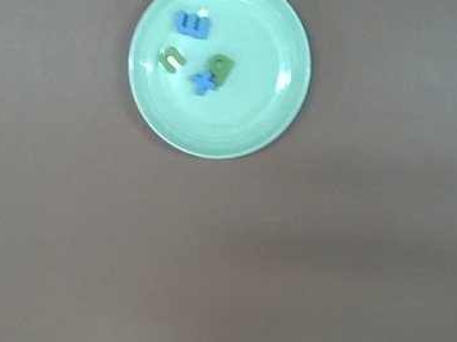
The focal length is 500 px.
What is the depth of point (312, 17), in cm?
55.7
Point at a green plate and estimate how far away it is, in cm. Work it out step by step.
Location: (234, 120)
Edges: (154, 130), (284, 0)
Span in pixels = √((284 − 154)² + (130 − 0)²) = 184 px
Actual span ≈ 19.9 cm
Distance from the camera = focal length × actual span ÷ span in pixels = 500 × 19.9 ÷ 184 = 54.1 cm
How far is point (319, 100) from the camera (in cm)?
57.7
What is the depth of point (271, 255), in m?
0.62
